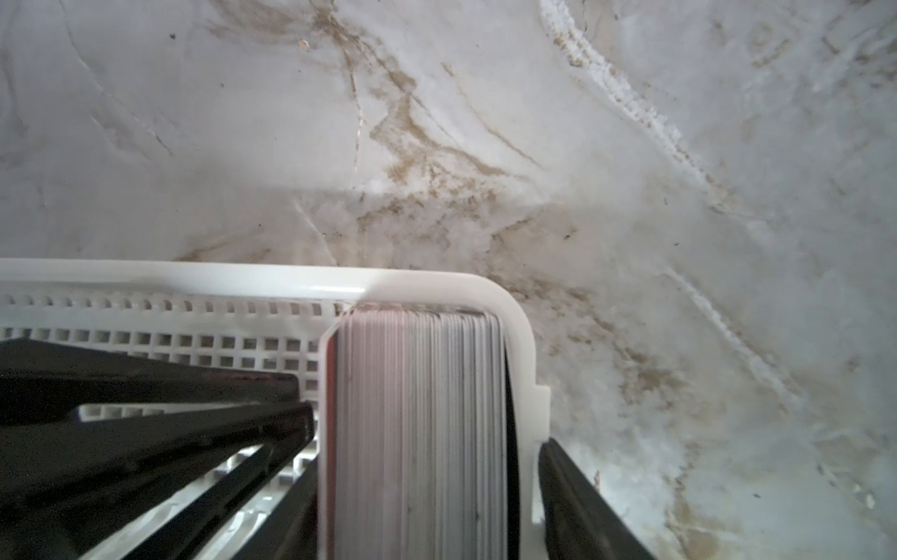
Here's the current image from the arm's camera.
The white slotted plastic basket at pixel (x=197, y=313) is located 4.7 in from the end effector's fingertips.
